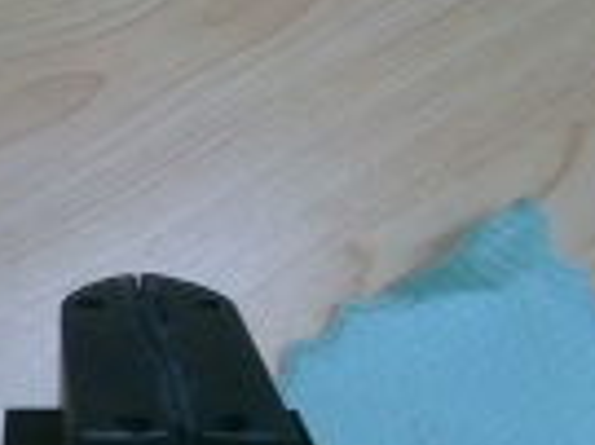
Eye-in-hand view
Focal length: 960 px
**Question:** Could you work out the distance between point column 94, row 165 and the cloth seen at column 539, row 416 (centimeters)?
**Answer:** 9.2 centimetres

**Question:** What's the z-distance of the cloth seen at column 539, row 416 from the camera (centimeters)?
**Answer:** 18.3 centimetres

**Question:** Give me the range from the camera to point column 94, row 165. Give it in centimeters.
**Answer:** 18.1 centimetres

**Question:** Determine whether point column 152, row 15 or point column 15, row 248 is closer to the camera.
**Answer:** point column 15, row 248

**Question:** Is point column 526, row 301 more in the foreground than point column 147, row 407?
**Answer:** no

**Question:** Point column 381, row 209 — depth (centimeters)?
**Answer:** 19.8 centimetres

**Question:** What's the distance from my viewpoint to point column 407, row 350 (centimeters)?
**Answer:** 18.1 centimetres

**Question:** Please compute the straight-line distance between point column 526, row 301 and point column 381, row 209. Give it in centimeters.
**Answer:** 3.2 centimetres

